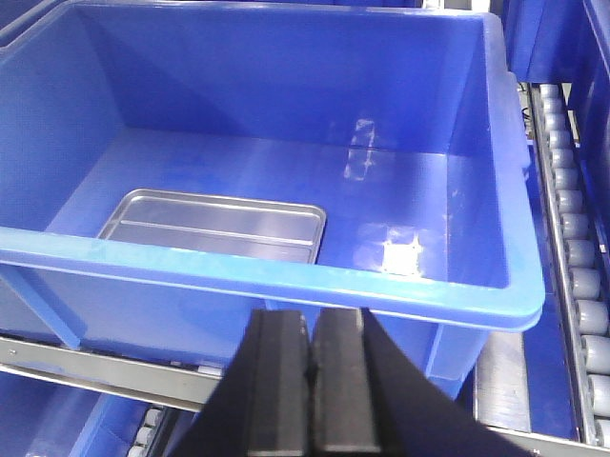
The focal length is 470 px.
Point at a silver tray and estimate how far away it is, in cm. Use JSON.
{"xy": [214, 225], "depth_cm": 51.1}
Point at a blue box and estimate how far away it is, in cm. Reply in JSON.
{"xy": [285, 281], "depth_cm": 25.3}
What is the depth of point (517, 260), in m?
0.252
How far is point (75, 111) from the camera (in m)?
0.545
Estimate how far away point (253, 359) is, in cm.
9.3
